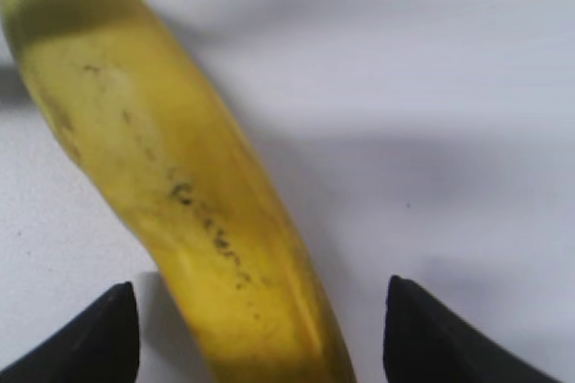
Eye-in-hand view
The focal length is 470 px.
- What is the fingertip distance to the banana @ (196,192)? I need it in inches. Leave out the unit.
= 1.5
